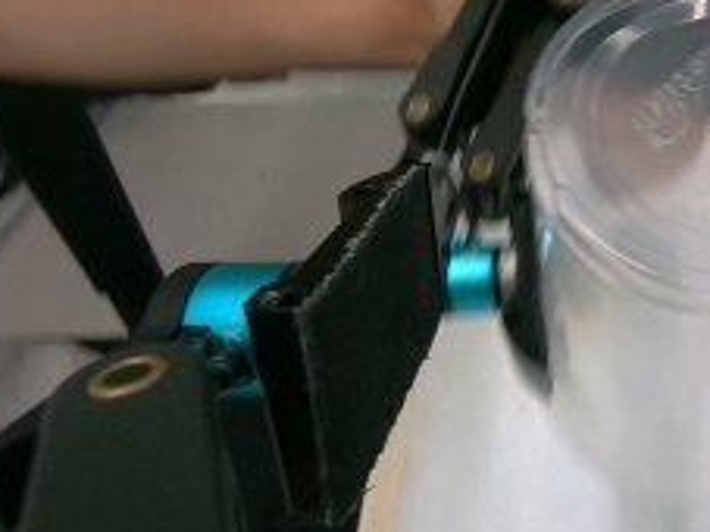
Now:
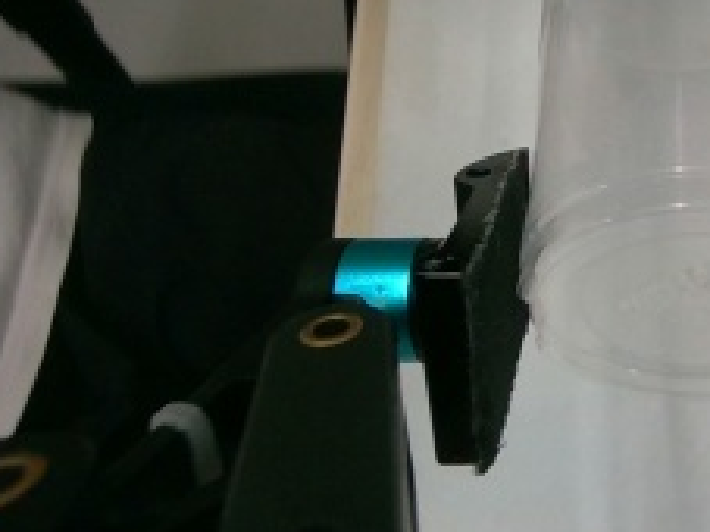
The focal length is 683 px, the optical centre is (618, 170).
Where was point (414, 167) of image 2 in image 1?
[443, 431]
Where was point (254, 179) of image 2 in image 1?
hidden
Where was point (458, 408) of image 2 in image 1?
on the gripper
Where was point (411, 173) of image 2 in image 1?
[439, 437]
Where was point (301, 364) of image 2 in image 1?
on the gripper
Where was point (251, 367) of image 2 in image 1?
on the gripper
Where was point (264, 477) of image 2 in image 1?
on the gripper
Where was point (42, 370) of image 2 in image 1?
out of view
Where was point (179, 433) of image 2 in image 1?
on the gripper
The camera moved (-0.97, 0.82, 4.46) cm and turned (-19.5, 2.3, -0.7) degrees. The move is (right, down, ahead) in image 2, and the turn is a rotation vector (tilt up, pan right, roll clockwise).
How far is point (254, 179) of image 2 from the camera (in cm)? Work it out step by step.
Same point in image 1: hidden, so can't triangulate
Estimated depth ≈ 37.9 cm
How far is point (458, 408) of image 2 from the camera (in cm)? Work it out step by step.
Same point in image 1: it moves with the camera, so can't triangulate
Estimated depth ≈ 8.1 cm
